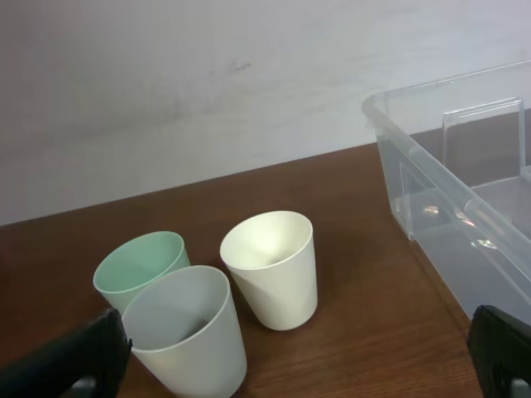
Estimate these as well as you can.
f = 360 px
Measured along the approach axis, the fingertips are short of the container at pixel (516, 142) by 32.8cm.
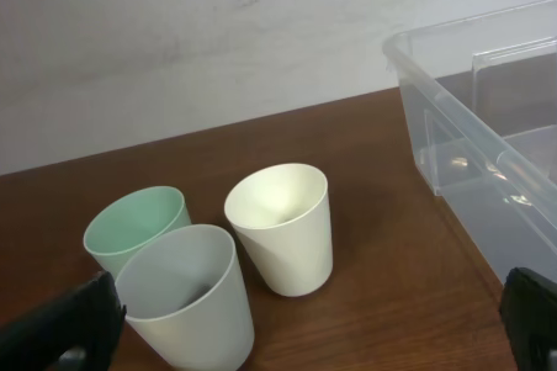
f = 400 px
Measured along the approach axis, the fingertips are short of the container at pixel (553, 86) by 32.9cm.
